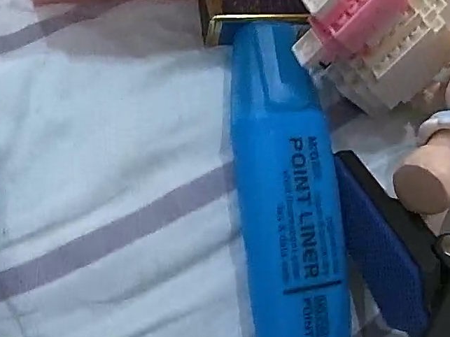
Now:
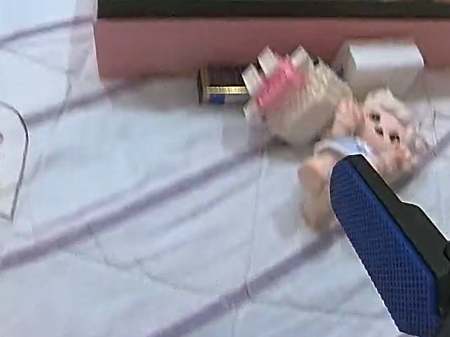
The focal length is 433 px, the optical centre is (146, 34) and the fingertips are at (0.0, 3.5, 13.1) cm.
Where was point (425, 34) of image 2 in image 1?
out of view
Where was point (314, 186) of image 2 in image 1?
[435, 210]
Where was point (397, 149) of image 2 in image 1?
out of view
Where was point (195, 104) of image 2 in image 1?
[196, 44]
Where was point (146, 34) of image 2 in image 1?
out of view
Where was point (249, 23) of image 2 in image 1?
out of view
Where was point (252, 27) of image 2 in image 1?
out of view
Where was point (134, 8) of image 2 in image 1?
out of view
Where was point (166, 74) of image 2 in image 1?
out of view
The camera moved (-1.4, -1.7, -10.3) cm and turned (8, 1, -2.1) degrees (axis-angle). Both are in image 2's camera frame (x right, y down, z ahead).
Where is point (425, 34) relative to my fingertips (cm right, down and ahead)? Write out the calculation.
In image 1: out of view, so can't triangulate
Depth by eye ~ 22.5 cm
Right of the camera ~ 17.1 cm
Down from the camera ~ 0.0 cm
Offset = (right, down, depth) - fingertips = (17.1, 0.0, 22.5) - (0.0, 3.5, 13.1) = (17.1, -3.5, 9.4) cm
Between the fingers? no
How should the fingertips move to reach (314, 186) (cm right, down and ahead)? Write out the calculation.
In image 1: (435, 210)
Lens distortion: too large to triangulate
Depth by eye ~ 17.3 cm
Right of the camera ~ 7.4 cm
Down from the camera ~ 6.7 cm
Offset = (right, down, depth) - fingertips = (7.4, 6.7, 17.3) - (0.0, 3.5, 13.1) = (7.4, 3.2, 4.2) cm
Between the fingers? no
